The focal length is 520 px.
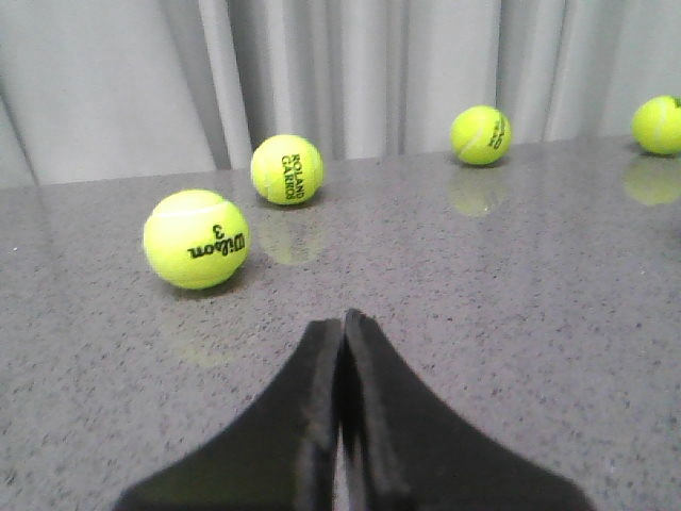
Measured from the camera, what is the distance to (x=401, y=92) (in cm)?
64.2

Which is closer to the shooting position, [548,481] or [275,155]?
[548,481]

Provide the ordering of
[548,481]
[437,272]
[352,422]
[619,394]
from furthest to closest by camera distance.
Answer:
[437,272]
[619,394]
[352,422]
[548,481]

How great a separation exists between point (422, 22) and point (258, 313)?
0.435 m

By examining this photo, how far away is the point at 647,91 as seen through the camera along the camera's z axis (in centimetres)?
67.4

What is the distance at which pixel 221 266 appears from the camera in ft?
1.130

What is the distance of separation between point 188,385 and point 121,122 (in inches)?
15.78

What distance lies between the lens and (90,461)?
234mm

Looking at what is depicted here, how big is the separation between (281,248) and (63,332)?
0.540 feet

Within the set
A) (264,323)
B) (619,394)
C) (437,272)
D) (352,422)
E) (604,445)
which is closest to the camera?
(352,422)

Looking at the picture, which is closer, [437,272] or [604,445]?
[604,445]

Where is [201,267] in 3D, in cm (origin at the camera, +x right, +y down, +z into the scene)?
(-9.0, 2.1, 33.8)

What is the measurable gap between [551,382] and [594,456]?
0.047 metres

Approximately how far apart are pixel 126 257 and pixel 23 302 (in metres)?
0.080

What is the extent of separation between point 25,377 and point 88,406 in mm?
52

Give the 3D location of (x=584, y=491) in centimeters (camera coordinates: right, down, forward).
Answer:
(9.6, 10.2, 21.0)

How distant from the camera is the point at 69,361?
30.0 centimetres

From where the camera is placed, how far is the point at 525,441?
0.768 ft

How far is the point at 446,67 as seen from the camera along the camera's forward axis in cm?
63.5

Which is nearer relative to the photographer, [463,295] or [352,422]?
[352,422]

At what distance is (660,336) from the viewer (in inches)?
11.74

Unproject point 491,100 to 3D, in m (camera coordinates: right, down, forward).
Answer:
(0.188, -0.168, 0.662)

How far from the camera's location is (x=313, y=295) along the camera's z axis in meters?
0.355
